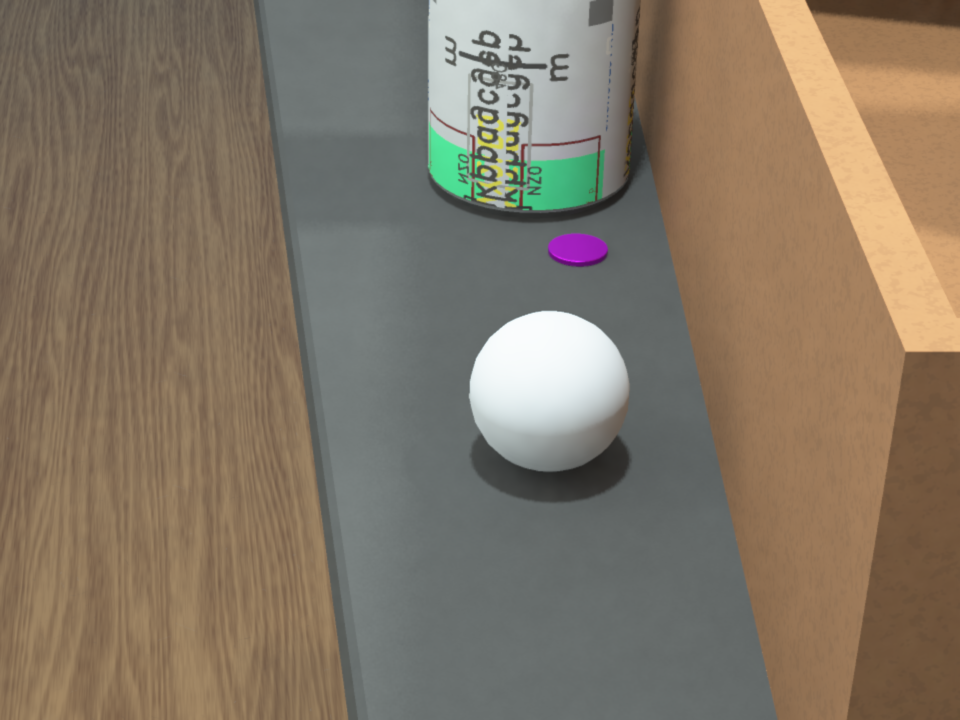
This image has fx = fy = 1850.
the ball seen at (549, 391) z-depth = 0.44 m
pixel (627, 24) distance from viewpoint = 0.56 m
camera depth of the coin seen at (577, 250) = 0.56 m
